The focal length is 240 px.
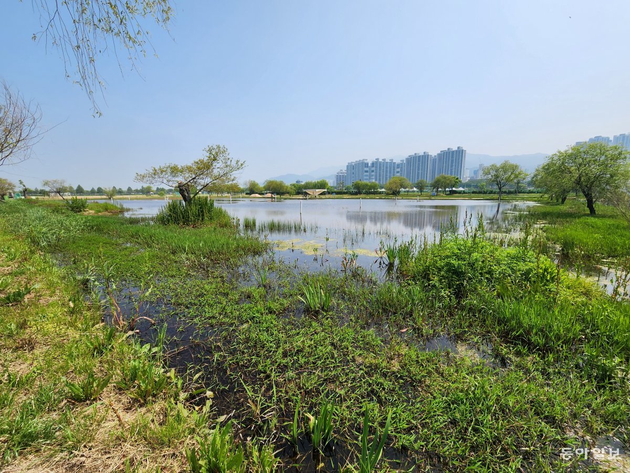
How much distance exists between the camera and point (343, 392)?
2305mm

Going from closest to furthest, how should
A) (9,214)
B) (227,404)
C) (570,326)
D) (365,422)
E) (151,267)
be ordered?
1. (365,422)
2. (227,404)
3. (570,326)
4. (151,267)
5. (9,214)

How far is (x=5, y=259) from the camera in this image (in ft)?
16.8

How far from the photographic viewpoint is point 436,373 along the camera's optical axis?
8.31 feet

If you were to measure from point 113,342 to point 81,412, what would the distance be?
1.08 m

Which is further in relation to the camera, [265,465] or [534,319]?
[534,319]

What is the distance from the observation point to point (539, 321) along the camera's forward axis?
307 cm

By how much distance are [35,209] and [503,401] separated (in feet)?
67.0

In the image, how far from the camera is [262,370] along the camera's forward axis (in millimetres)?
2631

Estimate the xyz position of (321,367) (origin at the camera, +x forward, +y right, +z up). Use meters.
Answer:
(2.69, 0.07, -1.45)

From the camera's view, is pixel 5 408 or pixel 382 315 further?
pixel 382 315

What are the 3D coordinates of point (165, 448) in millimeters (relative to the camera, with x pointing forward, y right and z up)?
(1636, -1009, -1431)

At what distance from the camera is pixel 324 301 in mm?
4066

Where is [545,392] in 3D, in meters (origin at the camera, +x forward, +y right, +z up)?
(2.21, 2.10, -1.42)

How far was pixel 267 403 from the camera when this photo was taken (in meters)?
2.18

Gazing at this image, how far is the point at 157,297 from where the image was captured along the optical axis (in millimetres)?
4383

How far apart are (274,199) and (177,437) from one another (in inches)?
1841

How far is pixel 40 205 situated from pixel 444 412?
3287cm

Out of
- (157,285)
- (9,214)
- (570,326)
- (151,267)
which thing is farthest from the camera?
(9,214)

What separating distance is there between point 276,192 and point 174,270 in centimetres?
7343

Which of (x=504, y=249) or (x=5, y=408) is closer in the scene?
(x=5, y=408)

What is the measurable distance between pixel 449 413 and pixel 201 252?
6.91m

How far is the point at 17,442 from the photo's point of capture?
1.46 meters
